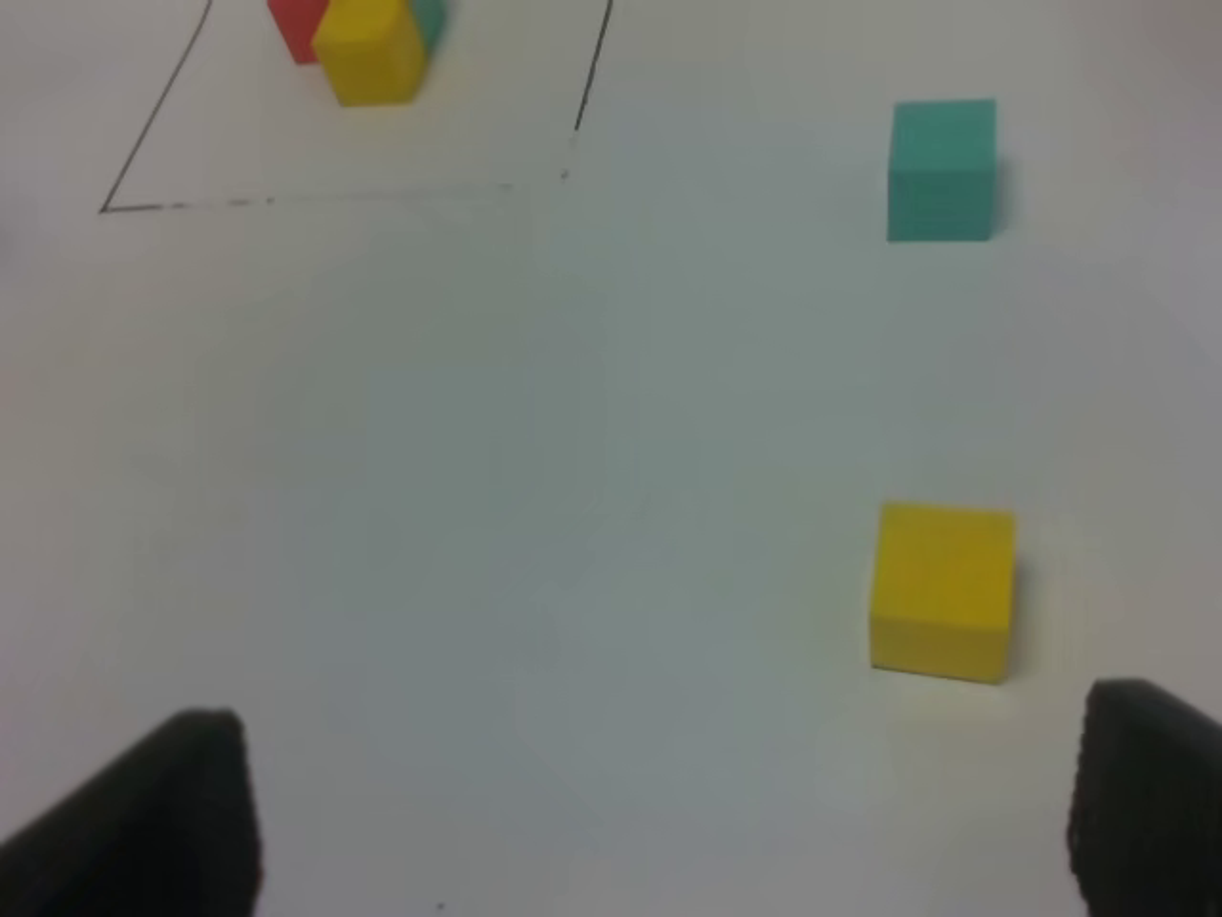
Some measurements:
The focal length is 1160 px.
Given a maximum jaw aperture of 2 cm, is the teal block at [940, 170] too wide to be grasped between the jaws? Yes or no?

Yes.

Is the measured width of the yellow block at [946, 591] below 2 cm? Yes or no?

No.

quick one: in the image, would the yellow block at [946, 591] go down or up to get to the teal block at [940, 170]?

Up.

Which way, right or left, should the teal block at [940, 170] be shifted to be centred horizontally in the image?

Left.

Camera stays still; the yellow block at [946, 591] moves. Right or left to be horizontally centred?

Left.

